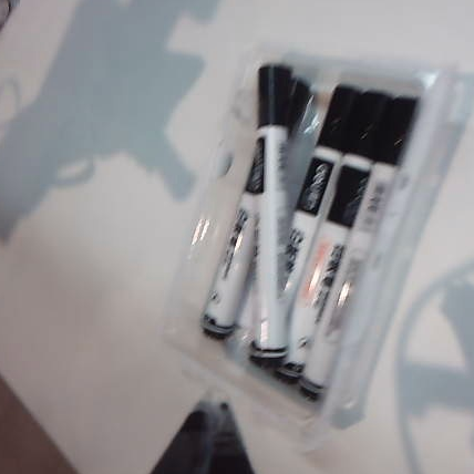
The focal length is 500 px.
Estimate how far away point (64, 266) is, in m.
0.364
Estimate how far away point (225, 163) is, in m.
0.292
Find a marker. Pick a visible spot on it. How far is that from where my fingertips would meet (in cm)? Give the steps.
Where the fingertips would meet: pixel (211, 413), depth: about 9.6 cm
Marker: pixel (393, 127), depth: about 22.0 cm
Forward = object depth - fingertip depth = 22.0 - 9.6 = 12.4 cm
Right of the fingertips: about 6.8 cm
Down from the fingertips: about -7.6 cm
Distance = sqrt(forward^2 + right^2 + down^2) = sqrt(12.4^2 + 6.8^2 + (-7.6)^2) = 16.1 cm
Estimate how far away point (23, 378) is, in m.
0.379
